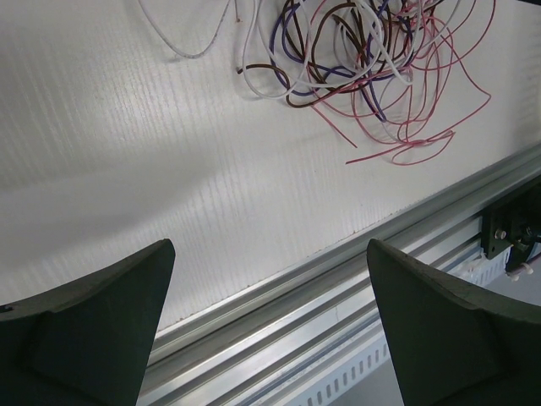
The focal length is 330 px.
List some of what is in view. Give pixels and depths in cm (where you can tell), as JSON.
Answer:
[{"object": "metal rail", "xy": [342, 285], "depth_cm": 28.7}, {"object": "cables", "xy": [363, 76]}]

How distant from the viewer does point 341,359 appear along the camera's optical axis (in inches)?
12.35

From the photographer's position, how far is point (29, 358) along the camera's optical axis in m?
0.06

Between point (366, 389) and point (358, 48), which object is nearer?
point (358, 48)

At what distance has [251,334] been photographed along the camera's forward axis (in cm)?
25.1

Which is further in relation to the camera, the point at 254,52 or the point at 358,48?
the point at 358,48

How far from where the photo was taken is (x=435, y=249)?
13.58 inches

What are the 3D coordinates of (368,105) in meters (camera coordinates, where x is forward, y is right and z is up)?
(0.243, 0.081, 0.080)

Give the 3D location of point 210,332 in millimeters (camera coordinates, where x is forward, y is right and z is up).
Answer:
(238, -36, -86)

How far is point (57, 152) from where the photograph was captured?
16.0 cm

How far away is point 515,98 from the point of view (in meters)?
0.34

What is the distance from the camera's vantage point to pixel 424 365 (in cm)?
9.2

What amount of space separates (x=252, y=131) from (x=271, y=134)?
0.56 inches

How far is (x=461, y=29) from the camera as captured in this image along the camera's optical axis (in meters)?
0.27

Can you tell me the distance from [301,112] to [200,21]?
0.08 meters

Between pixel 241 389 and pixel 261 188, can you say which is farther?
pixel 241 389

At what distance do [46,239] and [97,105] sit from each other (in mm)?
73

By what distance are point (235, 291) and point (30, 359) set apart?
175mm
